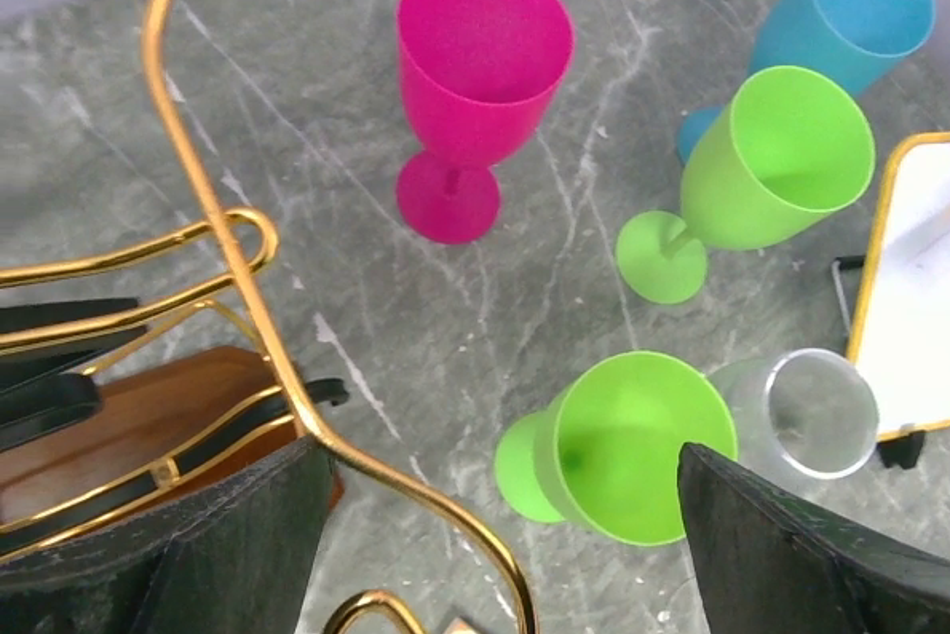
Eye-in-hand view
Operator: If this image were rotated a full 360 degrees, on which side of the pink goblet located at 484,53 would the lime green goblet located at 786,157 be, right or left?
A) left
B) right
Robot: B)
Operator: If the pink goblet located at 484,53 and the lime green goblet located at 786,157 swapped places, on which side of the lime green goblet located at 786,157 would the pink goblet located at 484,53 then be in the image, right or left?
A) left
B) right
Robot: B)
